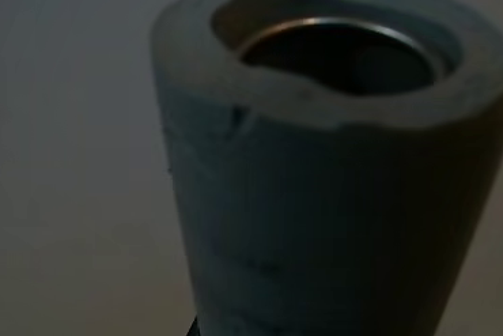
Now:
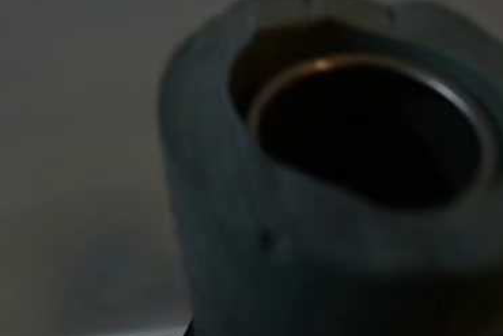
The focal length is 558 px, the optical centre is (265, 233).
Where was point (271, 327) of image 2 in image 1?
on the gripper
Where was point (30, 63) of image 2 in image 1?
out of view
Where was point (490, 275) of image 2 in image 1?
on the gripper
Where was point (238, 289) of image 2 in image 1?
on the gripper
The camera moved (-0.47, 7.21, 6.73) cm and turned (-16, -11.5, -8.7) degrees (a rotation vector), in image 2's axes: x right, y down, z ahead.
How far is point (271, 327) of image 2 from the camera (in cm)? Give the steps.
Same point in image 1: it moves with the camera, so can't triangulate
Depth by eye ≈ 5.6 cm
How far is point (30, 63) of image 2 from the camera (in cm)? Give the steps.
Same point in image 1: out of view, so can't triangulate
Depth by eye ≈ 37.9 cm
